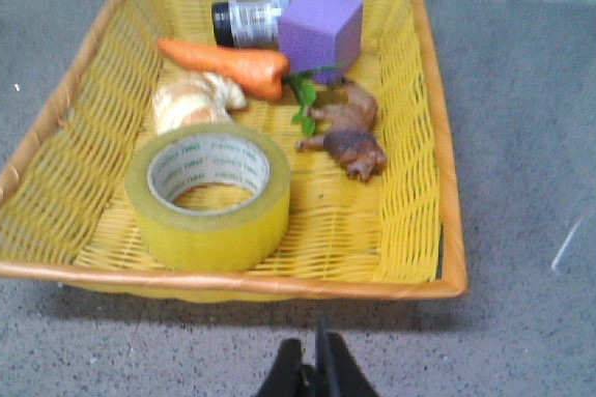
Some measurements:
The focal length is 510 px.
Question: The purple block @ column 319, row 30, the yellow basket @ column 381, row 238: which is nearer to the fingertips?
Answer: The yellow basket.

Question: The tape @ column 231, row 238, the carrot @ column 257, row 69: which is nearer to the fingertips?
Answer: The tape.

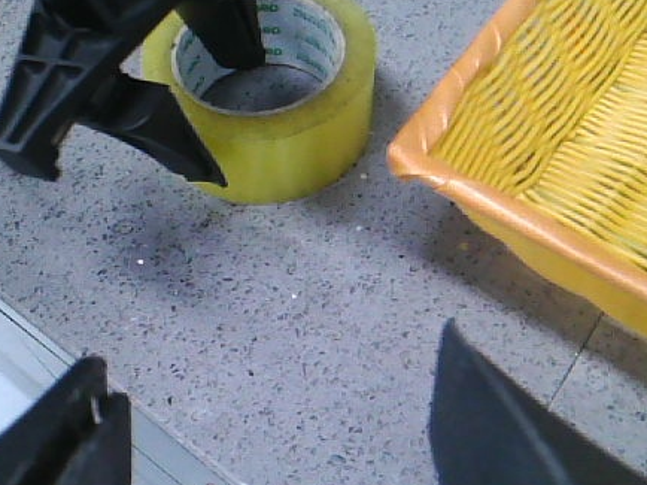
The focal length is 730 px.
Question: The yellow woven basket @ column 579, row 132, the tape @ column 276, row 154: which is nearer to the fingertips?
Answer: The tape.

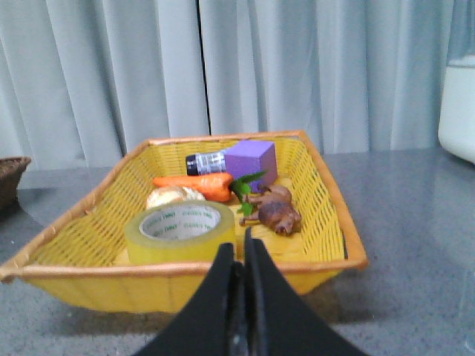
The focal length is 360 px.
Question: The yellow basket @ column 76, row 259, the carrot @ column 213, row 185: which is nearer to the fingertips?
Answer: The yellow basket.

